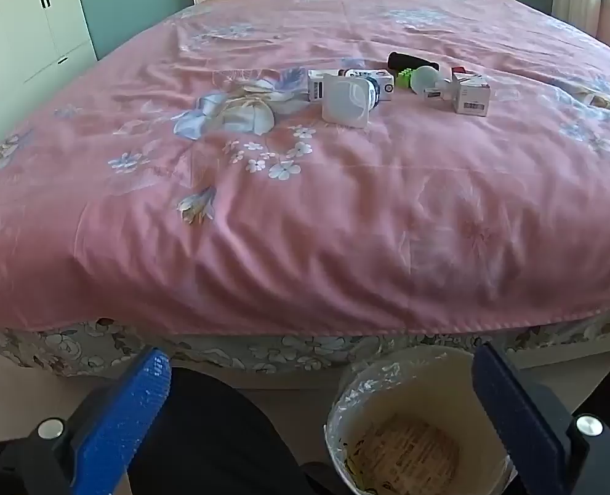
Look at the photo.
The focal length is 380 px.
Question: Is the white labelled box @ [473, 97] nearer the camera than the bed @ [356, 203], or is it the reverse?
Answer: The bed.

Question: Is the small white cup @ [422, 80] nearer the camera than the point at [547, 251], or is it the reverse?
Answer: The point at [547, 251].

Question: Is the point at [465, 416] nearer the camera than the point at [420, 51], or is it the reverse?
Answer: The point at [465, 416].

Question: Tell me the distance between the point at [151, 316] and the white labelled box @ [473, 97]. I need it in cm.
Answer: Looks like 49 cm.

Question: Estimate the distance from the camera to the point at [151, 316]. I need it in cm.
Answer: Looks like 40 cm.

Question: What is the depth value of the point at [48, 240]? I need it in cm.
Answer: It's roughly 37 cm from the lens.

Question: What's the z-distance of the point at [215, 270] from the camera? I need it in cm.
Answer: About 36 cm from the camera.

